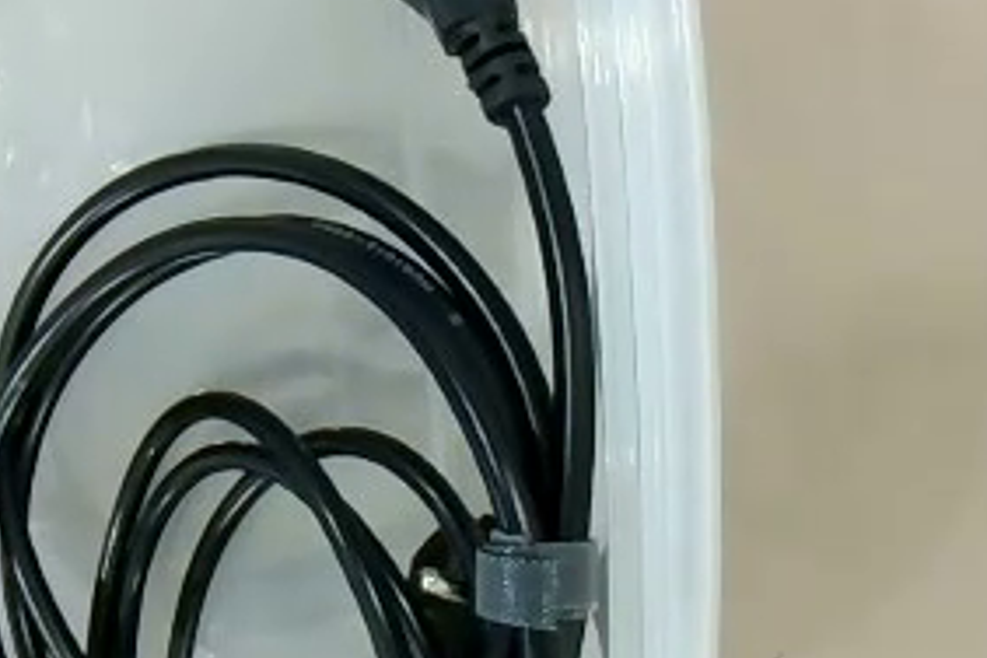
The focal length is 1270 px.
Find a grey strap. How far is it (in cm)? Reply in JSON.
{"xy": [533, 586], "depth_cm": 18.0}
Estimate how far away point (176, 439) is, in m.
0.273
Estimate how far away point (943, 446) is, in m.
0.260
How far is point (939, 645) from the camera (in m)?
0.275
